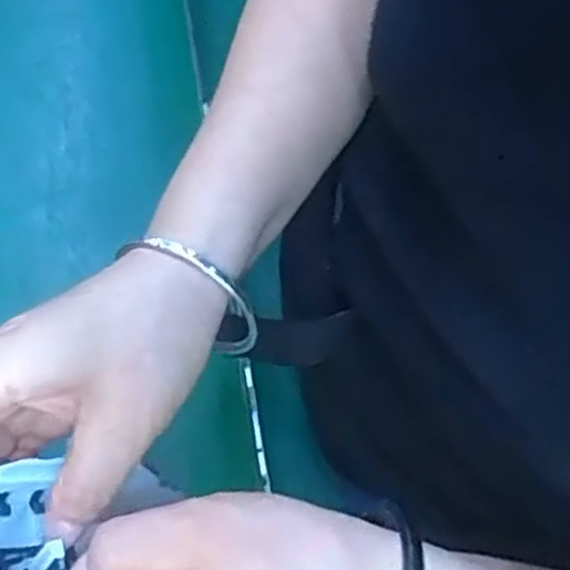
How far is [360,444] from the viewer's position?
1.362 ft

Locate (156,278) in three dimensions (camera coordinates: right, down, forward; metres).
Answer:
(-0.045, -0.003, 0.281)

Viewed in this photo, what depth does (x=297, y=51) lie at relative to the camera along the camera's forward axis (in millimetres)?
335

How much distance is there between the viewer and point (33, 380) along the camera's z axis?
263 mm

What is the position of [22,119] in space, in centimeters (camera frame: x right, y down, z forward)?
(-20.1, -12.6, 58.6)

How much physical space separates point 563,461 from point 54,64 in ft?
1.594

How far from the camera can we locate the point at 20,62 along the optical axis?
0.607 meters

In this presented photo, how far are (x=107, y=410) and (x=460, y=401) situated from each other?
13.9 centimetres

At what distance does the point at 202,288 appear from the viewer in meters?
0.283

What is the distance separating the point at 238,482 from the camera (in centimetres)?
52.4

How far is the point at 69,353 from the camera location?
10.48 inches

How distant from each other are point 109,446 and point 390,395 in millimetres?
152

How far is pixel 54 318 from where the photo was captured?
0.272 metres

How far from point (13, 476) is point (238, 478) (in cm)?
26.5

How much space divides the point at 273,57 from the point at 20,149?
30.8 cm

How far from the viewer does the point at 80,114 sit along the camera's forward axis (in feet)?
1.957

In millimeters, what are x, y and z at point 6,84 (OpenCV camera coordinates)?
(-219, -156, 594)
